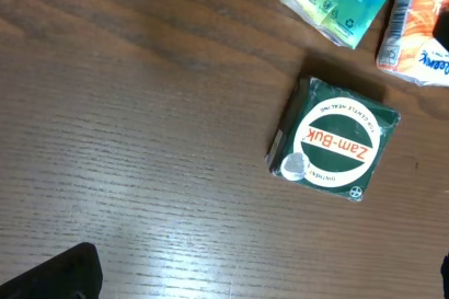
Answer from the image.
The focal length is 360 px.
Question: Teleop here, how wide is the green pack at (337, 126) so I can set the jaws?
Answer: around 64 mm

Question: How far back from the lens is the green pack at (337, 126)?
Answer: around 206 mm

